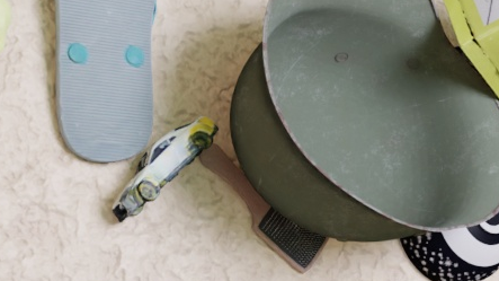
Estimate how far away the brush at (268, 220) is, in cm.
85.5
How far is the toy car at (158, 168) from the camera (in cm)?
79.5
